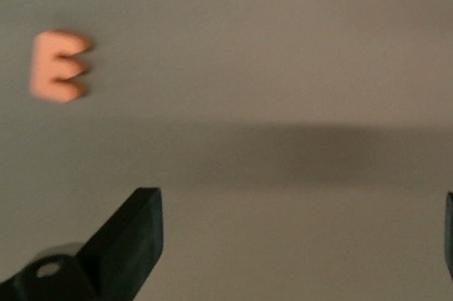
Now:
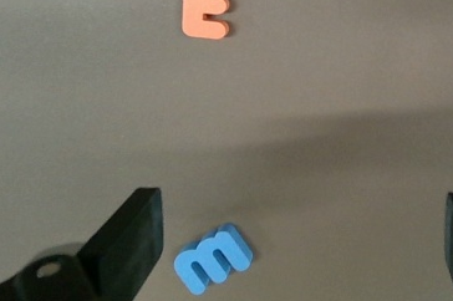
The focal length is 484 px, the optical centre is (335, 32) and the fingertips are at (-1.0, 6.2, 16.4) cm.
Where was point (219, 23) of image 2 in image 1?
[71, 84]
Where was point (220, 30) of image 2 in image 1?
[72, 92]
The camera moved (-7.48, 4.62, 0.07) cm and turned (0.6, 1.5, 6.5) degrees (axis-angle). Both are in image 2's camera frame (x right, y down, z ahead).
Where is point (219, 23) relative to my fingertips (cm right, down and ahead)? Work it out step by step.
Match in image 1: (71, 84)
Lens distortion: small
Without the rotation = (71, 84) rotated by (-0.6, -1.5, -6.5) degrees = (62, 121)
Disparity in x = 62 − 219 = -157 px
Pixels from centre = 62 − 335 = -273 px
Depth = (focal length × move right − pixels from centre × move ahead) ÷ disparity = (484 × (-7.48) − (-273) × 0.07) ÷ (-157) = (-3620.32 − (-19.11)) ÷ (-157) = -3601.21 ÷ (-157) = 22.9 cm
Right of the camera = (x − centre x) × depth ÷ focal length = (219 − 335) × 22.9 ÷ 484 = -5.5 cm
Down from the camera = (y − centre y) × depth ÷ focal length = (23 − 32) × 22.9 ÷ 484 = -0.4 cm
From the fingertips = (right, down, depth) − fingertips = (-5.5, -0.4, 22.9) − (-1.0, 6.2, 16.4) = (-4.5, -6.6, 6.5) cm
Between the fingers? no
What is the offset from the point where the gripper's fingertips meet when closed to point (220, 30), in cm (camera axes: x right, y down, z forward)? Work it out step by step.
Match in image 1: (72, 92)
Lens distortion: small
Without the rotation = (72, 92) rotated by (-0.6, -1.5, -6.5) degrees = (64, 129)
Disparity in x = 64 − 220 = -156 px
Pixels from centre = 64 − 335 = -271 px
Depth = (focal length × move right − pixels from centre × move ahead) ÷ disparity = (484 × (-7.48) − (-271) × 0.07) ÷ (-156) = (-3620.32 − (-18.97)) ÷ (-156) = -3601.35 ÷ (-156) = 23.1 cm
Right of the camera = (x − centre x) × depth ÷ focal length = (220 − 335) × 23.1 ÷ 484 = -5.5 cm
Down from the camera = (y − centre y) × depth ÷ focal length = (30 − 32) × 23.1 ÷ 484 = -0.1 cm
From the fingertips = (right, down, depth) − fingertips = (-5.5, -0.1, 23.1) − (-1.0, 6.2, 16.4) = (-4.5, -6.3, 6.7) cm
Between the fingers? no
